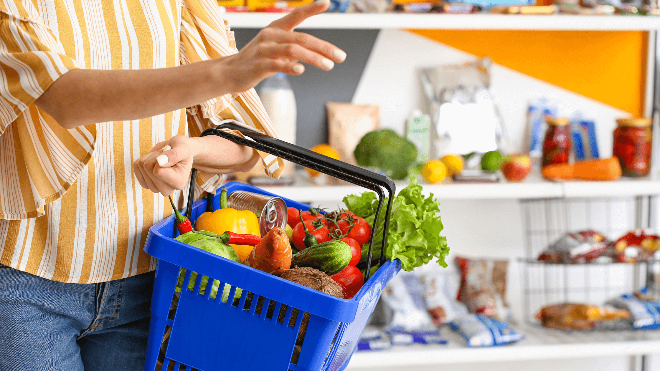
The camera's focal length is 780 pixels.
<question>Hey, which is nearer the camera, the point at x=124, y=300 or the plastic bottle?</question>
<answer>The point at x=124, y=300</answer>
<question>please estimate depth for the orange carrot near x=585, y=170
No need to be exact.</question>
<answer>7 ft</answer>
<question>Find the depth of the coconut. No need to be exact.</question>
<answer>3 ft</answer>
